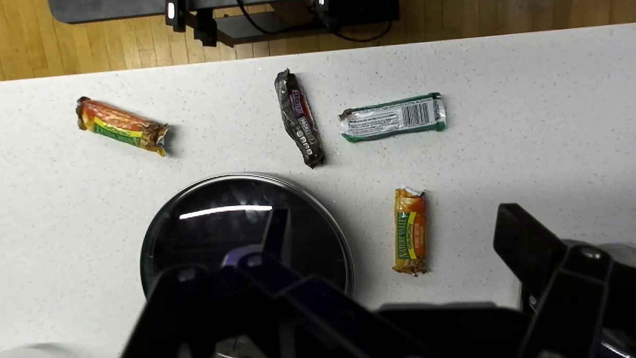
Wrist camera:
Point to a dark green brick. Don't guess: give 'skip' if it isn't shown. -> skip
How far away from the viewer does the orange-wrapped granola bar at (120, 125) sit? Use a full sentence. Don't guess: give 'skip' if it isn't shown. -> The camera's distance to the orange-wrapped granola bar at (120, 125) comes out to 19.7 inches.
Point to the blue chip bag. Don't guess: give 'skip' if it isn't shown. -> skip
